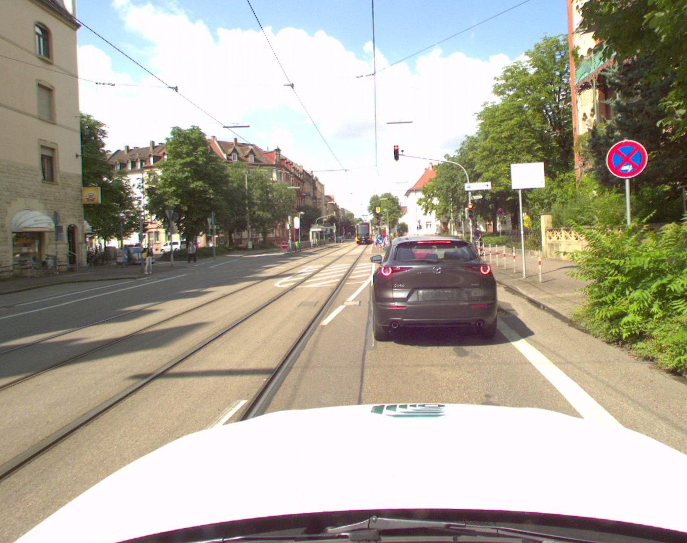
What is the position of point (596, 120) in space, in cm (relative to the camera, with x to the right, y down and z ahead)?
(668, -391, 1092)

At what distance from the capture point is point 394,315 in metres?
6.09

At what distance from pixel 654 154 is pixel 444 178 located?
3466cm

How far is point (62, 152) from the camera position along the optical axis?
95.2ft

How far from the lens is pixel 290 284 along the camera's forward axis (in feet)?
50.3

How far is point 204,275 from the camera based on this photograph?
24086 millimetres

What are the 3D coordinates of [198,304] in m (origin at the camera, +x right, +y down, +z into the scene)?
(-3.42, 0.76, 11.82)

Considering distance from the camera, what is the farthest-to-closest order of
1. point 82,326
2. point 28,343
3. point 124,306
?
point 124,306, point 82,326, point 28,343

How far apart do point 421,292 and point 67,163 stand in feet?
97.8

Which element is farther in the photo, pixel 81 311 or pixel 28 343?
pixel 81 311

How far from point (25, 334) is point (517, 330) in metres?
9.12

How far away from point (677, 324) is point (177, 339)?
274 inches

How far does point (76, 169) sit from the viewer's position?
99.0 ft

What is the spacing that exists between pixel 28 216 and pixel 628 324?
2822 centimetres

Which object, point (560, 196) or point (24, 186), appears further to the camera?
point (24, 186)

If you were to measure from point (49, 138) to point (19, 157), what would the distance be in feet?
8.68

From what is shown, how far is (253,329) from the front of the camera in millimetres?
7997

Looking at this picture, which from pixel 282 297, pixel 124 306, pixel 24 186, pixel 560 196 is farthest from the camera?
pixel 24 186

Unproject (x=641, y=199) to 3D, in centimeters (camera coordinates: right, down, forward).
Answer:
(964, -227, 1338)

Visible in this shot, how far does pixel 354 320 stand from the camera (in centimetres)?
826

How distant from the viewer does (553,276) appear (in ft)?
43.0

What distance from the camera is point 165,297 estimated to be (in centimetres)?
1411

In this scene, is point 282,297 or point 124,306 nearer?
point 282,297
